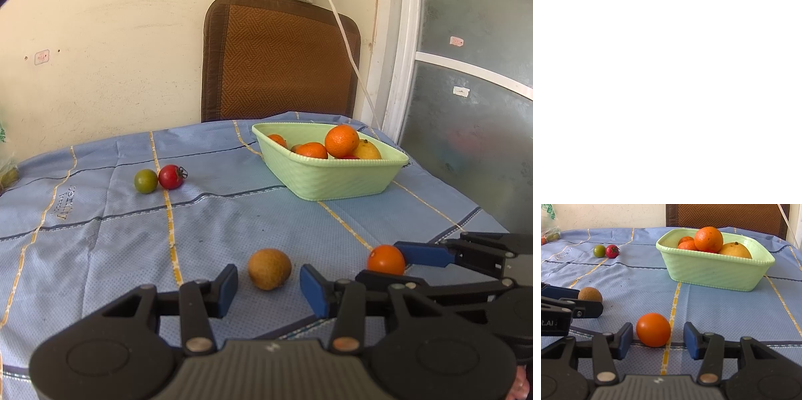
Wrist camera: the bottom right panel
The orange tomato located at (654, 329) has a width of 2.8cm.
